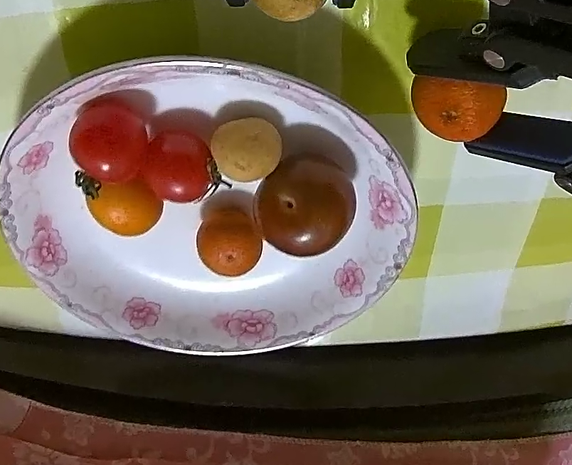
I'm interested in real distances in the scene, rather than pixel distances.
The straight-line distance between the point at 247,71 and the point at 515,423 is 30.9 centimeters.
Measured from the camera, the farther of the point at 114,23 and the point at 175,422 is the point at 175,422.
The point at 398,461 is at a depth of 30.8 centimeters.
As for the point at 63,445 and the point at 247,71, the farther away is the point at 63,445.
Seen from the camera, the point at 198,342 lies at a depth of 28.9 centimeters.
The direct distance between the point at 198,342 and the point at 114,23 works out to 17.7 centimeters.
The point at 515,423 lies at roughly 33.2 centimeters from the camera.
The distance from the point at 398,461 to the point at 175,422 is 13.9 centimeters.
